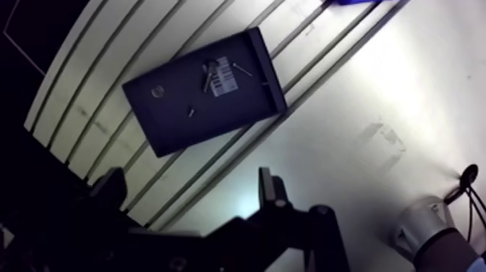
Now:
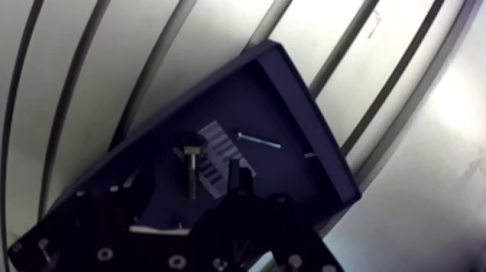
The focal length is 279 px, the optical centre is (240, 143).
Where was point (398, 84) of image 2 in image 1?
[320, 62]
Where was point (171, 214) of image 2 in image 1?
[190, 101]
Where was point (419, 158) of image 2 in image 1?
[329, 105]
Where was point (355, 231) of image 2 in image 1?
[287, 141]
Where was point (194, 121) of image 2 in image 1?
[216, 54]
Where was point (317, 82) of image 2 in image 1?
[276, 51]
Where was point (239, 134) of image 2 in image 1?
[234, 64]
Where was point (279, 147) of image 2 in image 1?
[251, 76]
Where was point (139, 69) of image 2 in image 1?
[197, 26]
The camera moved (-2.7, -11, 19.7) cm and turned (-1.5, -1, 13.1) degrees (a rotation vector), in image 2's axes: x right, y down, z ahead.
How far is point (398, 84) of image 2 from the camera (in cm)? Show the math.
Match in image 1: (320, 62)
Lens distortion: too large to triangulate
Depth by eye ≈ 18.3 cm
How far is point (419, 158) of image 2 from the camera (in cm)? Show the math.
Match in image 1: (329, 105)
Lens distortion: too large to triangulate
Depth by eye ≈ 19.7 cm
